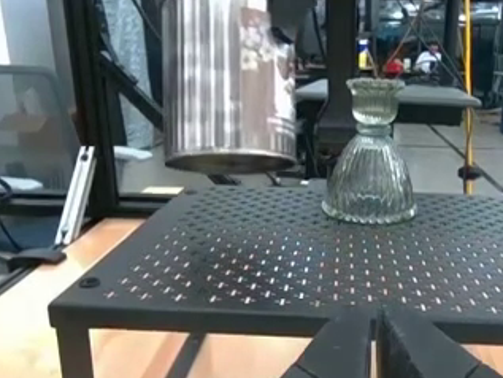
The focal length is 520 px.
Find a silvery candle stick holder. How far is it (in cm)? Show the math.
Location: (372, 181)
Edge pixels: (369, 78), (369, 223)
Span in pixels = 223 - 78 = 145 px
True span ≈ 9.8 cm
Depth = focal length * true span / span in pixels = 520 * 9.8 / 145 = 35.1 cm
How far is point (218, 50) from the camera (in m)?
0.268
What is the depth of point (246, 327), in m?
0.228
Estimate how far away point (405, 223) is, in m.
0.358
